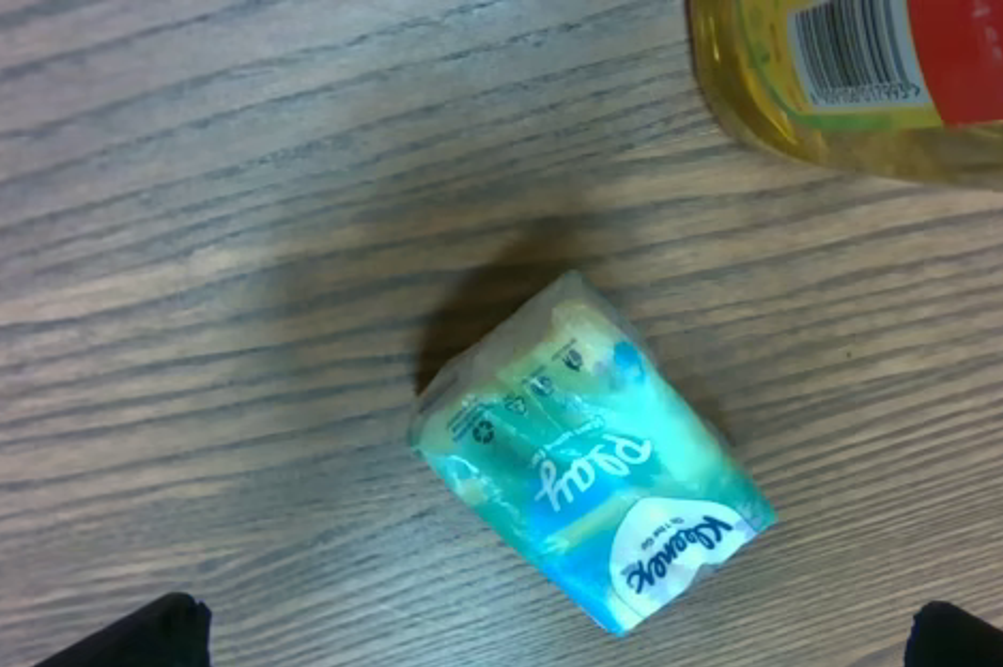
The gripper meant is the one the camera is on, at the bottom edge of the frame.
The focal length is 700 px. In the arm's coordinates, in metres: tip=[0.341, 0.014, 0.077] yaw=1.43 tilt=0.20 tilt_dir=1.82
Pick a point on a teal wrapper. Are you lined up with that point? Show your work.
Teal wrapper: at (561, 437)
Where the gripper would land: (528, 462)
Offset right in the picture ~ 0.007 m
Offset up in the picture ~ 0.006 m
Picture right, in the arm's axes = (cos(yaw), sin(yaw)) = (cos(1.43), sin(1.43)) = (0.140, 0.990)
Picture up, in the arm's axes = (-sin(yaw), cos(yaw)) = (-0.990, 0.140)
Move = offset right * picture right + offset up * picture up = 0.007 * (0.140, 0.990) + 0.006 * (-0.990, 0.140) = (-0.005, 0.008) m
Goal = tip + move = (0.341, 0.014) + (-0.005, 0.008) = (0.336, 0.022) m
Length of the move = sqrt((-0.005)**2 + 0.008**2) = 0.009 m
Lined up (within 0.02 m)? 0.009 < 0.02, so yes
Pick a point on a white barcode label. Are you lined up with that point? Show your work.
White barcode label: at (850, 33)
Where the gripper would land: (528, 462)
Offset right in the picture ~ 0.041 m
Offset up in the picture ~ 0.079 m
Picture right, in the arm's axes = (cos(yaw), sin(yaw)) = (cos(1.43), sin(1.43)) = (0.140, 0.990)
Picture up, in the arm's axes = (-sin(yaw), cos(yaw)) = (-0.990, 0.140)
Move = offset right * picture right + offset up * picture up = 0.041 * (0.140, 0.990) + 0.079 * (-0.990, 0.140) = (-0.072, 0.052) m
Goal = tip + move = (0.341, 0.014) + (-0.072, 0.052) = (0.269, 0.066) m
Length of the move = sqrt((-0.072)**2 + 0.052**2) = 0.089 m
Lined up (within 0.02 m)? 0.089 >= 0.02, so no
